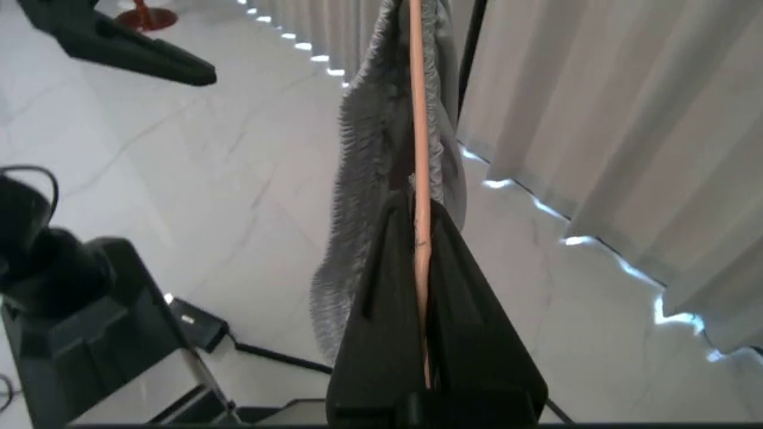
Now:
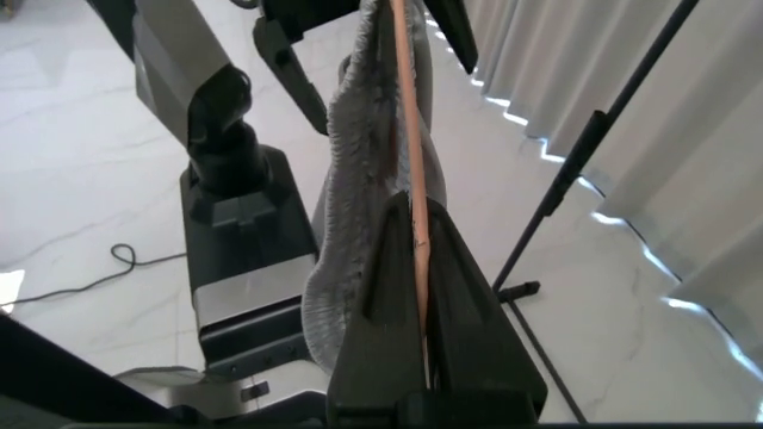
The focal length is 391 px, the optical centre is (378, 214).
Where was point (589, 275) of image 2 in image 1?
[496, 240]
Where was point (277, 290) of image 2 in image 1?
[147, 406]
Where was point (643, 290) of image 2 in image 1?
[543, 238]
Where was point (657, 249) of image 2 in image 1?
[544, 198]
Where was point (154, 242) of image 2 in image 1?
hidden
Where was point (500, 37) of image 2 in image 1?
[355, 38]
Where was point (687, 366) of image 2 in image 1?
[594, 293]
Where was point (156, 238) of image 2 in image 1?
hidden
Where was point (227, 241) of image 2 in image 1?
[75, 368]
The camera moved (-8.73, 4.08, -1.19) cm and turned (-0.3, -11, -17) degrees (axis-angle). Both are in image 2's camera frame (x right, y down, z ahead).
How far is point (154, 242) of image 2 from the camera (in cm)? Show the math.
Match in image 1: hidden, so can't triangulate
Depth: about 140.2 cm
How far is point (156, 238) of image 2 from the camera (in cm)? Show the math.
Match in image 1: hidden, so can't triangulate
Depth: about 141.0 cm
